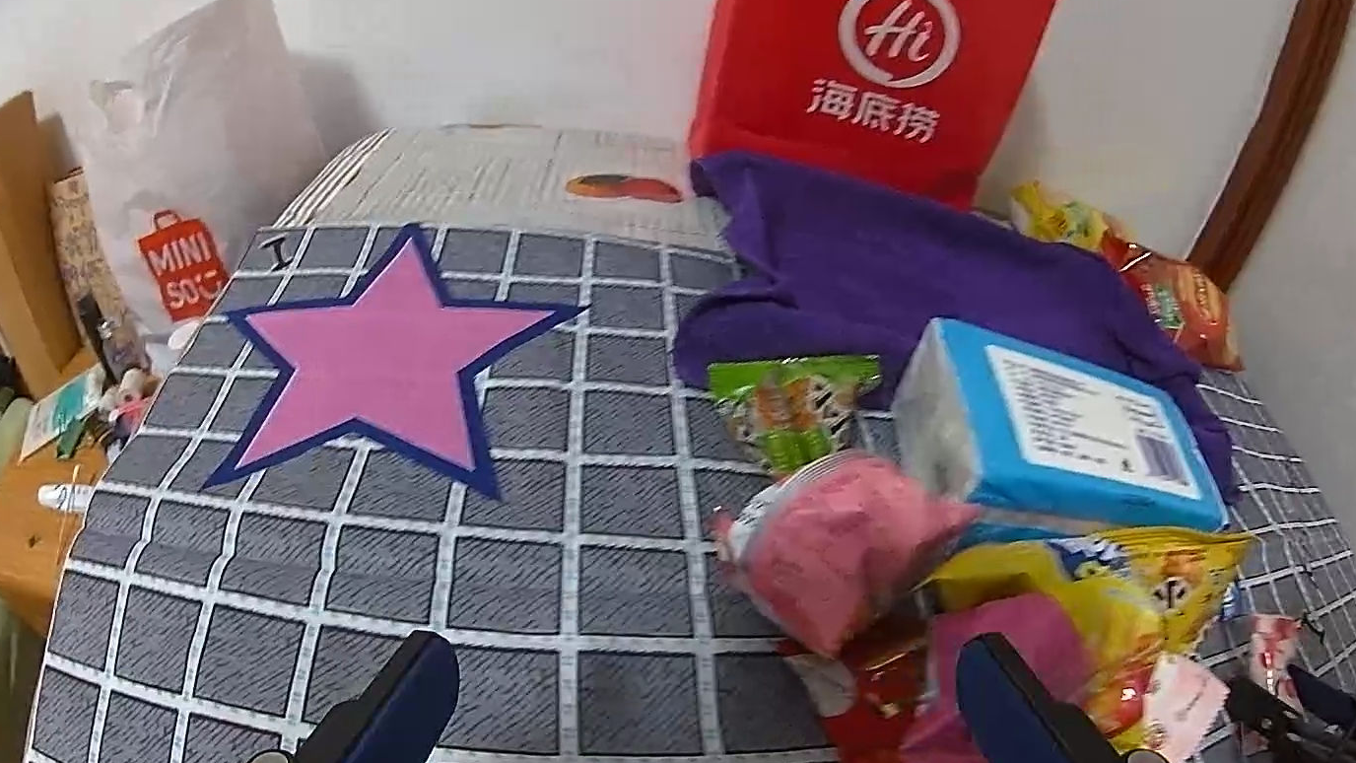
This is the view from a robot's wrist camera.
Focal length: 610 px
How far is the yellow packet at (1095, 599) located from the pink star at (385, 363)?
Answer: 277 millimetres.
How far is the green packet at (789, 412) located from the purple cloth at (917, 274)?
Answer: 235 millimetres.
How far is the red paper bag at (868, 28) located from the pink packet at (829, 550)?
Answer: 352 millimetres.
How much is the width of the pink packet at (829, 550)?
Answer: 59 millimetres.
